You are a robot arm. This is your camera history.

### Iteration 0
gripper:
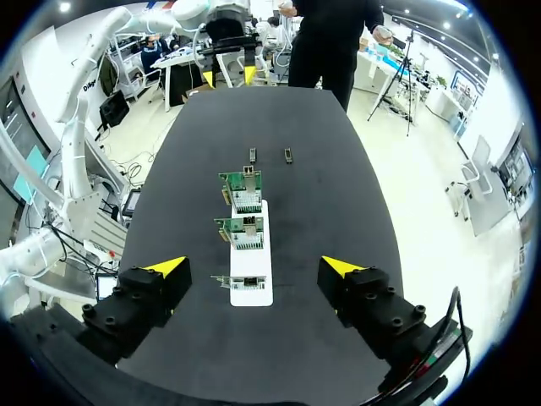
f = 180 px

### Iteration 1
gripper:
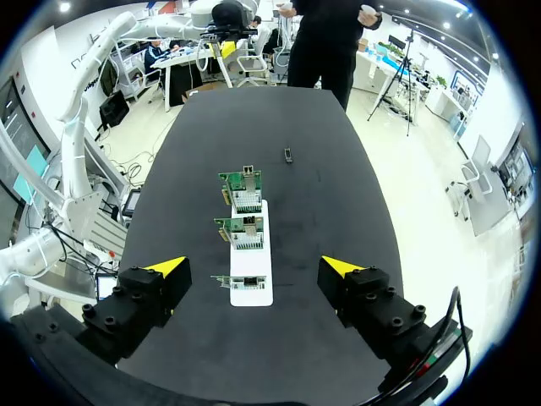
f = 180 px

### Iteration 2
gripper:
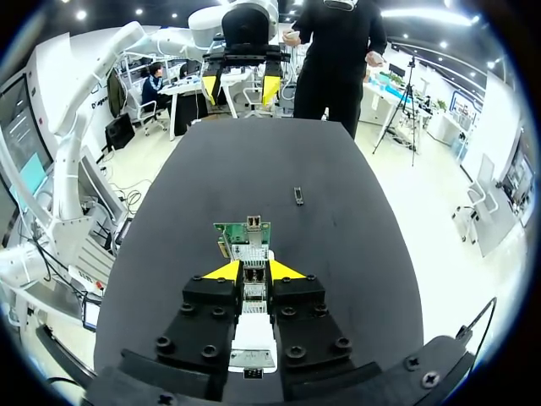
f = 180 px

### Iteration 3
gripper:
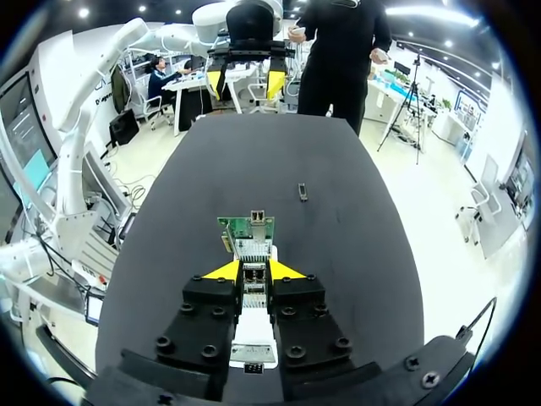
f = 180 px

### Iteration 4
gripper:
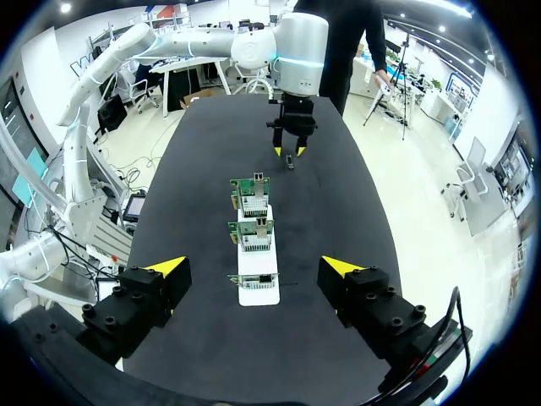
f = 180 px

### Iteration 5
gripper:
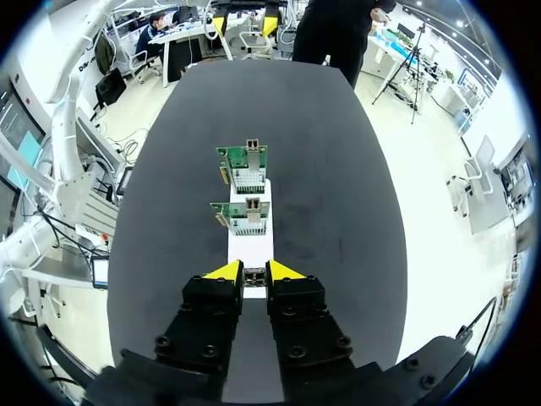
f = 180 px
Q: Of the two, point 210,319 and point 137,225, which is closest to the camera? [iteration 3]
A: That would be point 210,319.
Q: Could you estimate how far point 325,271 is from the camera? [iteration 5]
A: Depth: 28.9 cm.
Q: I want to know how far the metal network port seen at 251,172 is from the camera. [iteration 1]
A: Approximately 26.1 cm.
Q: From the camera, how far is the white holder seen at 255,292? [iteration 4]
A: The camera is 32.0 cm from the white holder seen at 255,292.
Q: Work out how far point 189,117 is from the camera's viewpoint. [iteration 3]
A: I'd say 210.6 cm.
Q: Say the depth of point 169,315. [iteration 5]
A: 25.5 cm.
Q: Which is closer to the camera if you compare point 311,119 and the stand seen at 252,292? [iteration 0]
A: Looks like the stand seen at 252,292.
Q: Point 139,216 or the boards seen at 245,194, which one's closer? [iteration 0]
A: The closer one is the boards seen at 245,194.
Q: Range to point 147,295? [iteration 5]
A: About 26.7 cm.
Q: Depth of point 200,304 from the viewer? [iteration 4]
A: 30.5 cm from the camera.
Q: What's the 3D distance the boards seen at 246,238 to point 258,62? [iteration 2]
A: About 26.9 cm, straight-line.
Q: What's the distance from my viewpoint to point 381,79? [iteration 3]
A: Roughly 199.9 cm from the viewpoint.
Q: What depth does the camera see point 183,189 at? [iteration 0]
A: 43.5 cm from the camera.
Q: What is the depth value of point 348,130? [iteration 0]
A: Close to 53.2 cm.
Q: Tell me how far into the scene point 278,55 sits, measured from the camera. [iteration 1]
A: Maybe 180.4 cm.
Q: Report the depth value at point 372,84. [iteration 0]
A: 241.8 cm or so.
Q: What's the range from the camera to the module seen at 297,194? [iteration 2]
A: It's about 42.0 cm away.
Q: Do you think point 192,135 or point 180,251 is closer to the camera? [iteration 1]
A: That's point 180,251.
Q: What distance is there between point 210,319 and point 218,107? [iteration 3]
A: Best guess: 302.3 cm.
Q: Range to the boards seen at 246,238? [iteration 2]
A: The depth is 21.1 cm.
